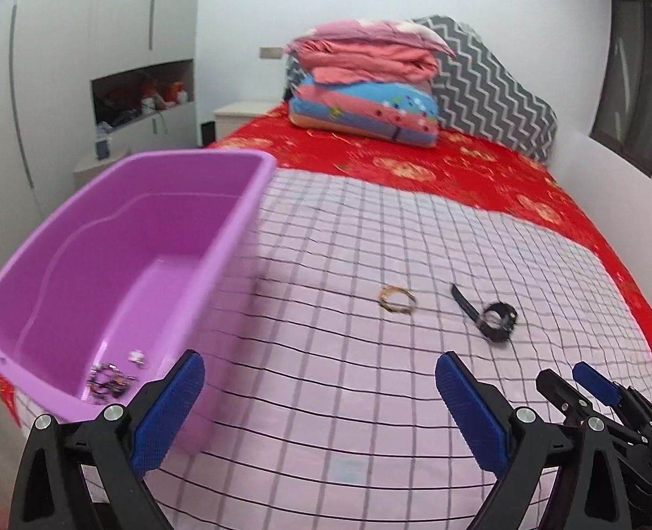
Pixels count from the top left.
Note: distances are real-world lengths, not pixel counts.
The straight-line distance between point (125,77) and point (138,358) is 2250 millimetres.
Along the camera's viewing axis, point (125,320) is 343 millimetres out.
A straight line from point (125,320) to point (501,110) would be 2053 millimetres long.
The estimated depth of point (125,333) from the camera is 328 millimetres.
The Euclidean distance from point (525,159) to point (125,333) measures 2094 millimetres.
